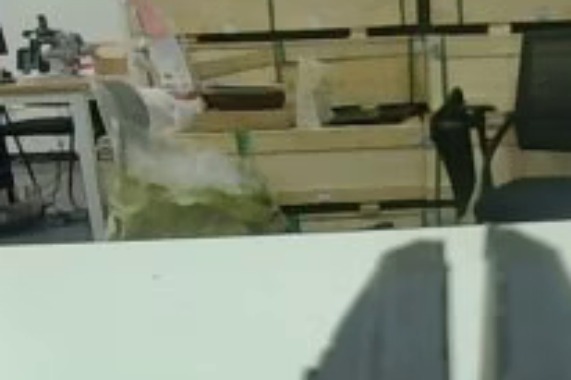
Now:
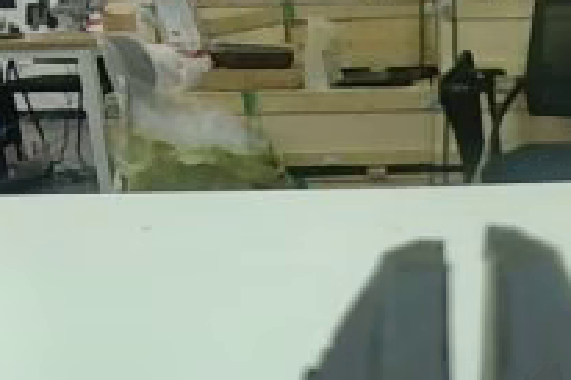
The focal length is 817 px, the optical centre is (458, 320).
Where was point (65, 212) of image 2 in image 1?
[60, 258]
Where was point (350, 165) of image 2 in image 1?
[343, 201]
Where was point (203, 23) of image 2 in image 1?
[195, 66]
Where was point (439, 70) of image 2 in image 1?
[429, 107]
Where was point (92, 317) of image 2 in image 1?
[106, 369]
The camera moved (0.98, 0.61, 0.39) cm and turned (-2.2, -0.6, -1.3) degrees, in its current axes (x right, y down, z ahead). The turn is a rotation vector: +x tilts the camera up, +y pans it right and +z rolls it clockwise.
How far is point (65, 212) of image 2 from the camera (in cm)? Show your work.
Match in image 1: (60, 258)
Lens distortion: small
Corrected for the turn = (60, 258) rotated by (2.2, 0.6, 1.3) degrees = (71, 218)
Shift in x = 71 - 65 = 6 px, too small to triangulate
Estimated depth ~ 61.1 cm
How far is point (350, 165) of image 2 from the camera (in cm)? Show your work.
Match in image 1: (343, 201)
Lens distortion: small
Corrected for the turn = (343, 201) rotated by (2.2, 0.6, 1.3) degrees = (354, 166)
Shift in x = 354 - 350 = 4 px, too small to triangulate
Estimated depth ~ 267.1 cm
